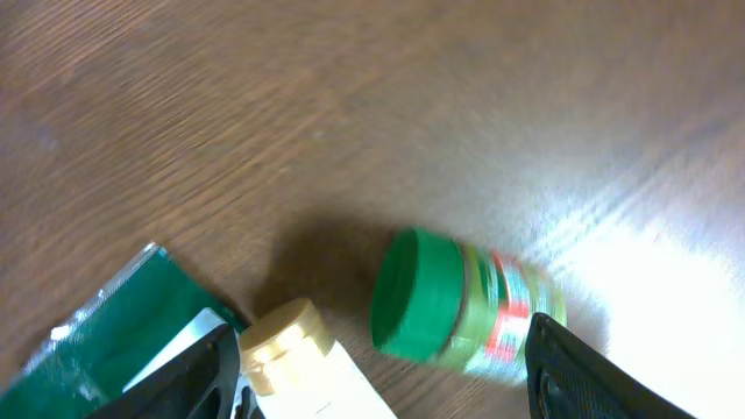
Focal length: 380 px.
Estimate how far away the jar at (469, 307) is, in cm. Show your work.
Actual span ≈ 6.1 cm
Endpoints: (451, 368), (487, 250)
Span in pixels = √((487 - 451)² + (368 - 250)²) = 123 px
Distance = focal length · actual span / span in pixels = 380 · 6.1 / 123 = 18.8 cm
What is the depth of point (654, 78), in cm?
27.0
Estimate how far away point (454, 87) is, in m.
0.239
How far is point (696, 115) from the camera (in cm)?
27.9
